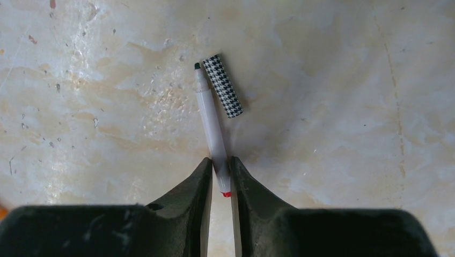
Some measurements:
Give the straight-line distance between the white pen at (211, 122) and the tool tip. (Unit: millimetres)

27 millimetres

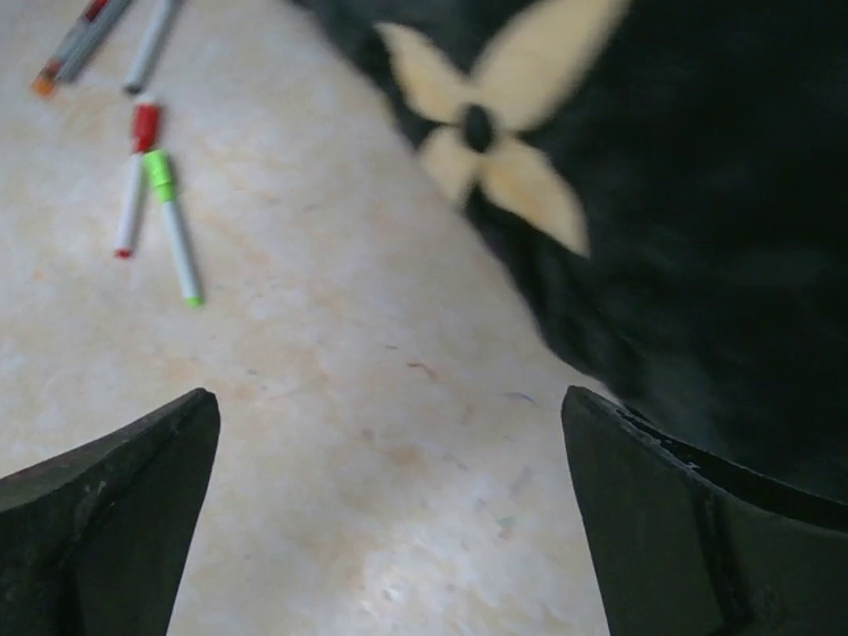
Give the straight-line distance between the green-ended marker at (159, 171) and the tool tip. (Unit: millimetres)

313 millimetres

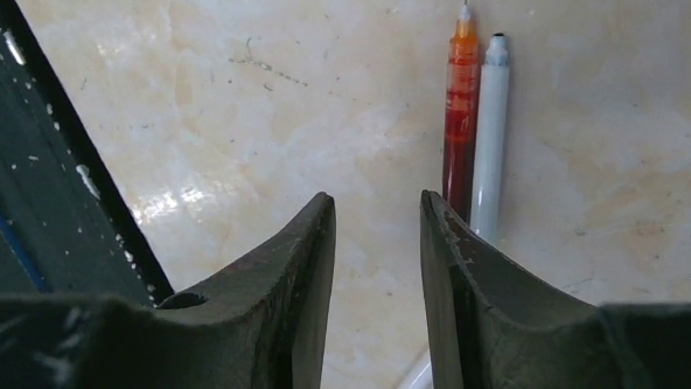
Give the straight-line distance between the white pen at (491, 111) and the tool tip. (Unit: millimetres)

52 millimetres

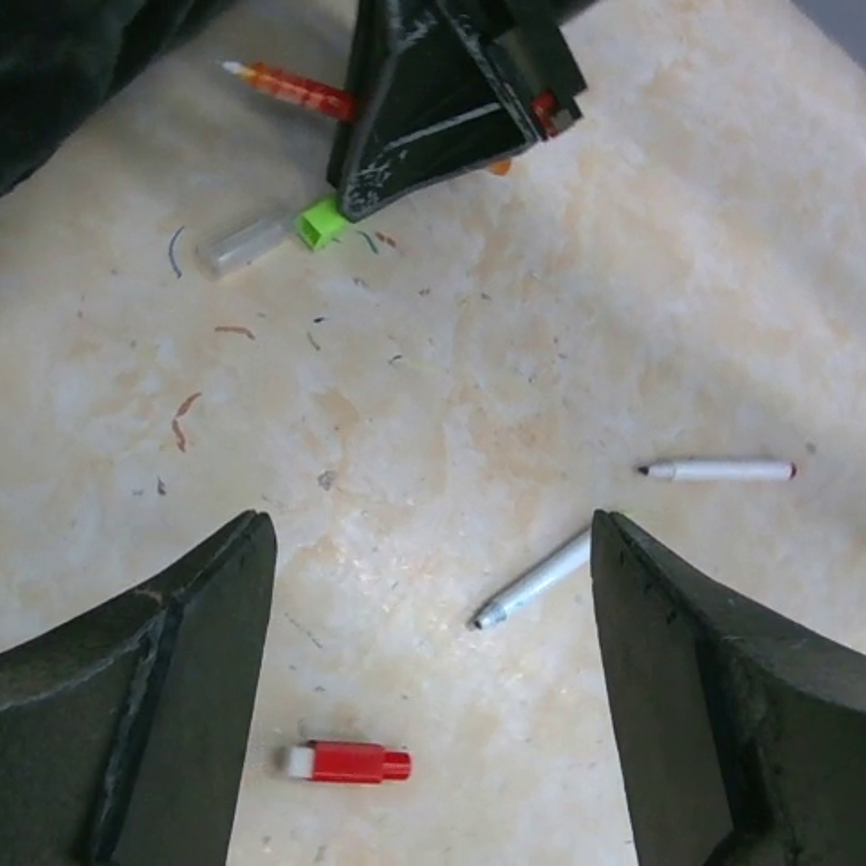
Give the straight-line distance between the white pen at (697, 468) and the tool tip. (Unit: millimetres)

231 millimetres

